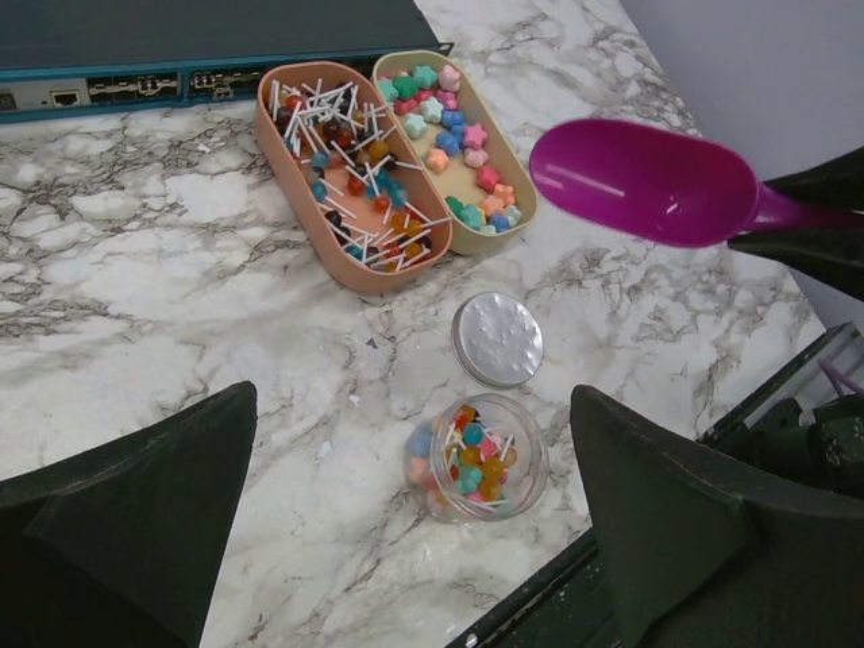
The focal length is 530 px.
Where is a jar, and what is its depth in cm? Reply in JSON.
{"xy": [475, 459], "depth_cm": 36.3}
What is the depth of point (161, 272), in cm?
35.6
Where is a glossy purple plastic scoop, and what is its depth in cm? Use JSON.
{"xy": [667, 188], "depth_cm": 30.1}
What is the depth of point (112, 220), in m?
0.353
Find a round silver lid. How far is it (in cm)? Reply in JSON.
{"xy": [496, 334], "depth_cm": 44.3}
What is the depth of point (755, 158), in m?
0.709
